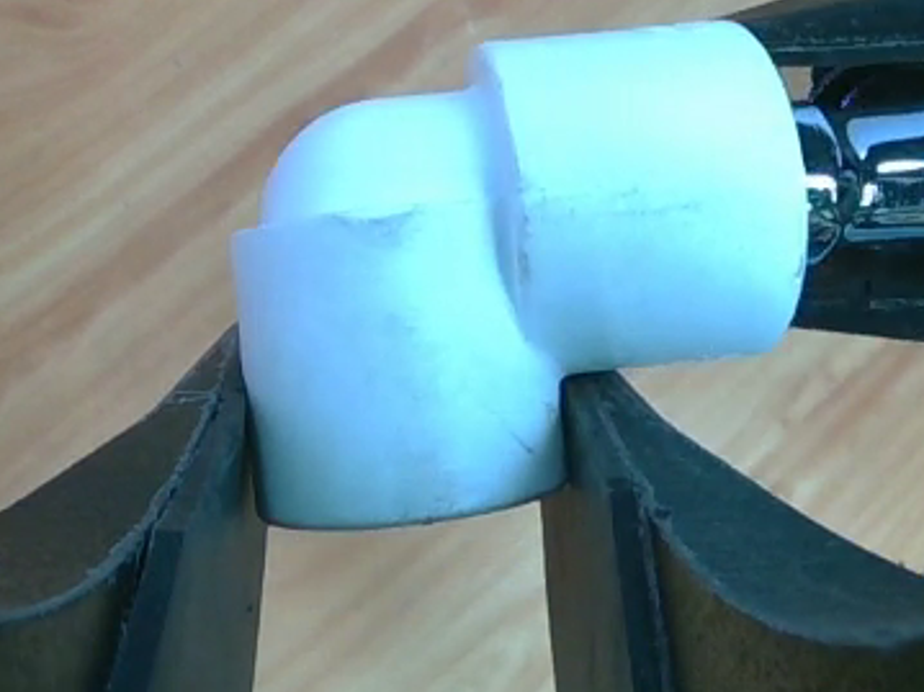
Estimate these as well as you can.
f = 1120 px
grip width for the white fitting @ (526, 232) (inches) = 2.2
